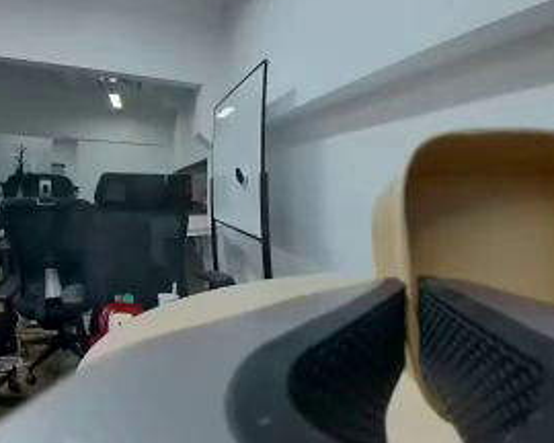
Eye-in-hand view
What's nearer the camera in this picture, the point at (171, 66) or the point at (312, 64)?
Going with the point at (312, 64).
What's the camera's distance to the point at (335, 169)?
Looks like 1.51 m.
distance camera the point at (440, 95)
Estimated at 0.87 m.
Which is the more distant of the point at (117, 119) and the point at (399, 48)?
the point at (117, 119)
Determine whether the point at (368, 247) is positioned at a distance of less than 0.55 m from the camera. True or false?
false
